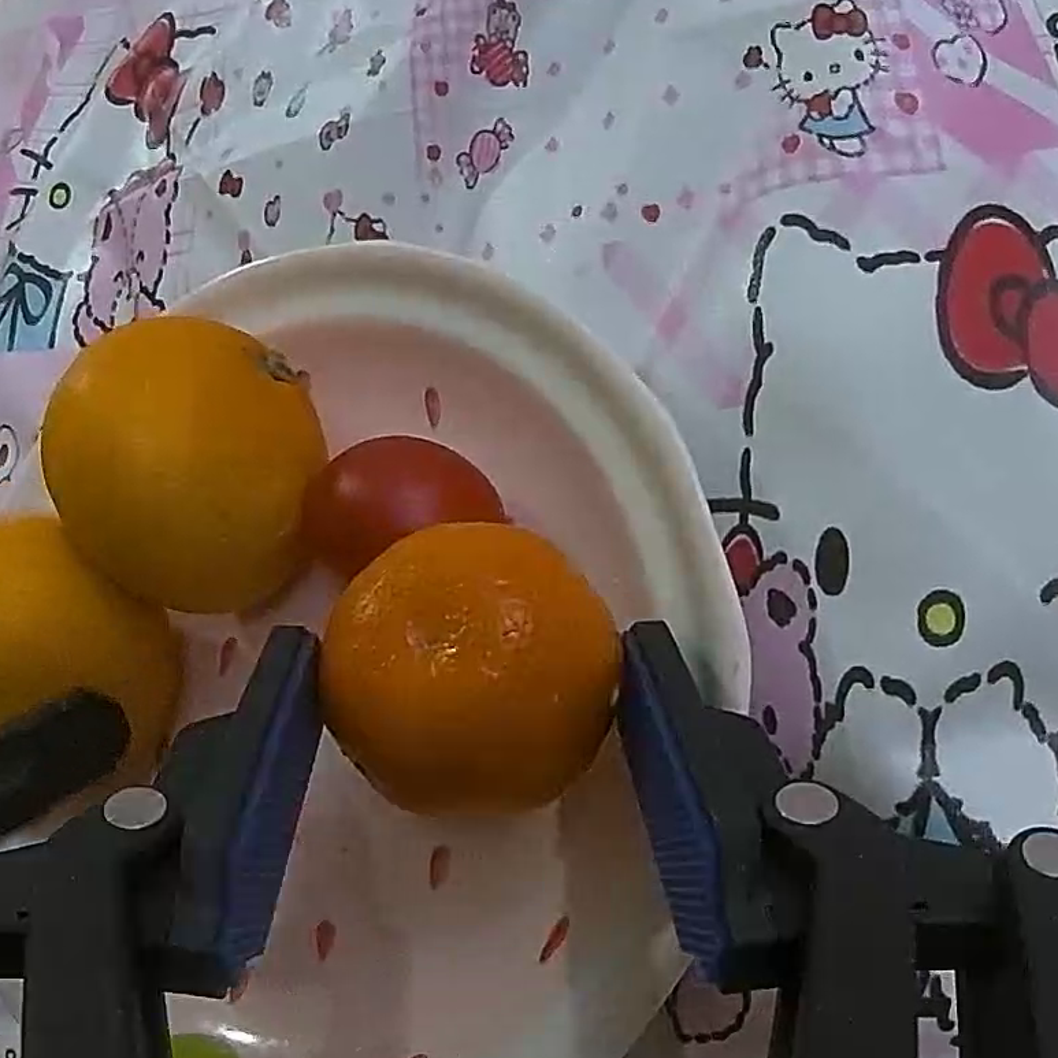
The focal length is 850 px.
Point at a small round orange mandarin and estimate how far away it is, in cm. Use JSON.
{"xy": [466, 665], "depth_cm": 10.4}
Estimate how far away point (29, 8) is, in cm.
31.2
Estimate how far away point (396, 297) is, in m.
0.171
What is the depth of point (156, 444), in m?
0.148
